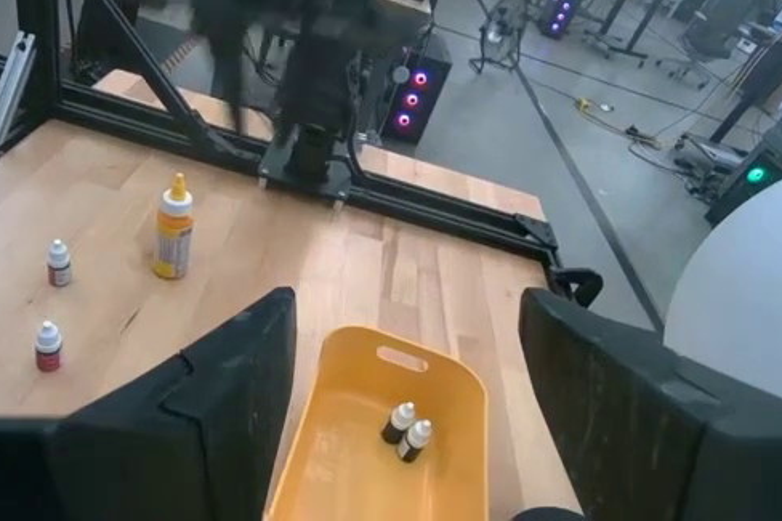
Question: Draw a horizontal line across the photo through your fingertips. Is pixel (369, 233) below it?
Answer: No

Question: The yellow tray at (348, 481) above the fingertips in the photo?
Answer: No

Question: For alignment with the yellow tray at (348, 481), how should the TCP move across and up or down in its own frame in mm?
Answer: Left by 11 millimetres, then down by 284 millimetres

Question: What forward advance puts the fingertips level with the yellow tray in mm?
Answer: 226 millimetres

